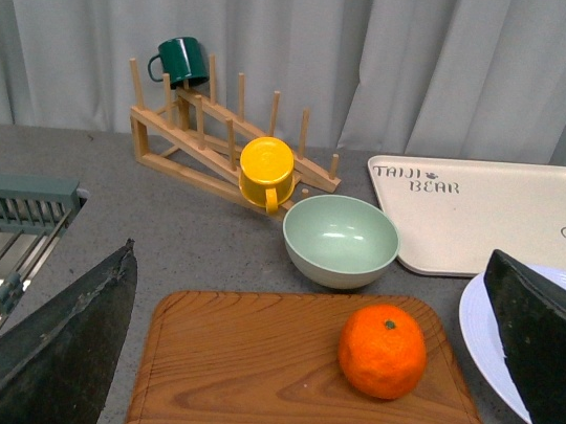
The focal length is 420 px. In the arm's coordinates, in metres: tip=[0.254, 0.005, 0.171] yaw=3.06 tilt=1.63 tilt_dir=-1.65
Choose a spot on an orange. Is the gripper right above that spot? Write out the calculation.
Orange: at (382, 356)
Spot straight below the gripper: below the picture
Error right in the picture ≈ 0.088 m
Error up in the picture ≈ 0.160 m
Picture right, in the arm's axes = (cos(yaw), sin(yaw)) = (cos(3.06), sin(3.06)) = (-0.997, 0.082)
Picture up, in the arm's axes = (-sin(yaw), cos(yaw)) = (-0.082, -0.997)
Move = error right * picture right + error up * picture up = 0.088 * (-0.997, 0.082) + 0.160 * (-0.082, -0.997) = (-0.101, -0.152) m
Target = tip + move = (0.254, 0.005) + (-0.101, -0.152) = (0.153, -0.147) m
Distance to move = sqrt((-0.101)^2 + (-0.152)^2) = 0.182 m
Lined up (within 0.02 m)? 0.182 >= 0.02, so no
